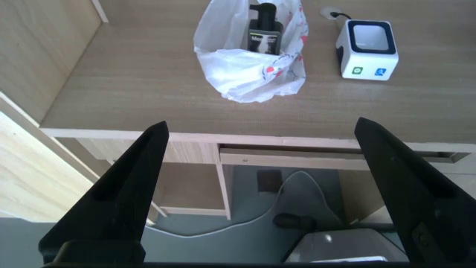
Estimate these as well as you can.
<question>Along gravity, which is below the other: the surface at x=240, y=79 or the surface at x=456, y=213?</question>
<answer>surface at x=240, y=79</answer>
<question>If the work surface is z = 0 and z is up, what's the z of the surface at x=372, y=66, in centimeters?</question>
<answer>3.8</answer>
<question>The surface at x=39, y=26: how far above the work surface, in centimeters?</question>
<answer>10.1</answer>
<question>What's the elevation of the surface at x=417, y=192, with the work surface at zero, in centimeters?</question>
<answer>28.1</answer>
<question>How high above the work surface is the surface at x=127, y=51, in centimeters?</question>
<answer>0.0</answer>
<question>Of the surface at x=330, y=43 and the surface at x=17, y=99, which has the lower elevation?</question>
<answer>surface at x=330, y=43</answer>
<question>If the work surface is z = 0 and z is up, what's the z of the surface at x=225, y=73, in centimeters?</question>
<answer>6.0</answer>
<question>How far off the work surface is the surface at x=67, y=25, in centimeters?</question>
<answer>6.4</answer>
